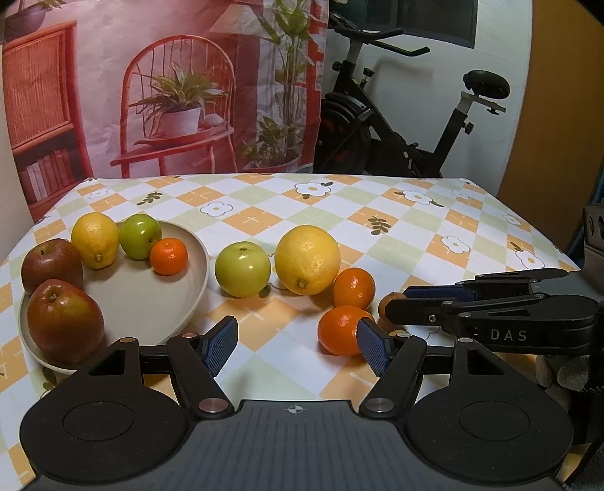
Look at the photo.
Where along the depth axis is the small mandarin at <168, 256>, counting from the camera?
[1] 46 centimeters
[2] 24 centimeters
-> 2
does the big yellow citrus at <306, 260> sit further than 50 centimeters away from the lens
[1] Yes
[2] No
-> 2
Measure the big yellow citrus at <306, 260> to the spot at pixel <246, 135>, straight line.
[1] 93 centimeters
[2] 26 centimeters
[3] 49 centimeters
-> 1
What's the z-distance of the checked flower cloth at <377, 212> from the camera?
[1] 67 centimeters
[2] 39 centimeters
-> 2
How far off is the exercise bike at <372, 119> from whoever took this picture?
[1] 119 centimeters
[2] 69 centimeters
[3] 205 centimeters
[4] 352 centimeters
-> 1
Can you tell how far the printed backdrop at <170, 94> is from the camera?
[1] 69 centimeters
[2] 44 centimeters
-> 1
